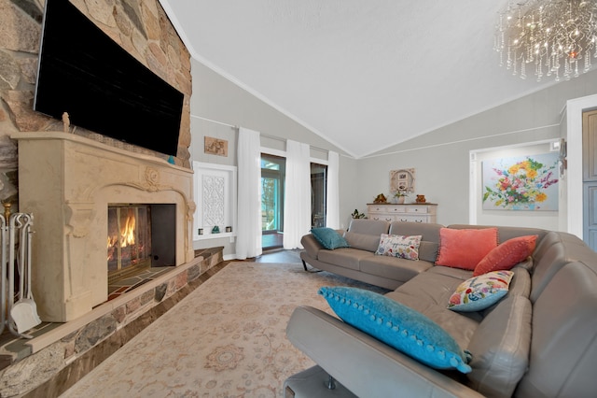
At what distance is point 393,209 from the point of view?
5656 millimetres

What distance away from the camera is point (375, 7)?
2529mm

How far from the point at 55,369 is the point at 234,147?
3.43 meters

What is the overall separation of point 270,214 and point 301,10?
3.58 meters

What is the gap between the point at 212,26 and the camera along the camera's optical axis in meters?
3.03

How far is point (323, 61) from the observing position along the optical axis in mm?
3381

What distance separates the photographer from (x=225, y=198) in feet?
13.5

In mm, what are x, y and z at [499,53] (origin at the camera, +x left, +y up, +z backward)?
(-2861, 2065, -3271)

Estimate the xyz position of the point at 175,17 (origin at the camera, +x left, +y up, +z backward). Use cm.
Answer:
(160, 236, -299)

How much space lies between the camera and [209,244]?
12.7 feet

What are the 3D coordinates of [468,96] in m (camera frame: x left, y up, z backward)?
(-3.17, 1.90, -4.27)

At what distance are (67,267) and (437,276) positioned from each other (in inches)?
114

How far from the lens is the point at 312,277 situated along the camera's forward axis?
3.21 m

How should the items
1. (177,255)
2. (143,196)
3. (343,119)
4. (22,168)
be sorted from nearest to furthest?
1. (22,168)
2. (143,196)
3. (177,255)
4. (343,119)

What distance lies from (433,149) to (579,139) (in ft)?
7.54

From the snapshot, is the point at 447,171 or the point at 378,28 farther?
the point at 447,171

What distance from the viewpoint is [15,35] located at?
4.75ft

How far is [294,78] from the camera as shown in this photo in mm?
3857

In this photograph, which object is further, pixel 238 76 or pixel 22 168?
pixel 238 76

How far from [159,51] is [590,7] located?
4556mm

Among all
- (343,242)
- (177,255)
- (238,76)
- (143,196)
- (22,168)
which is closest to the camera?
(22,168)

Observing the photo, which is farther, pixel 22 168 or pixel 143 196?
pixel 143 196

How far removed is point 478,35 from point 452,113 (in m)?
2.10
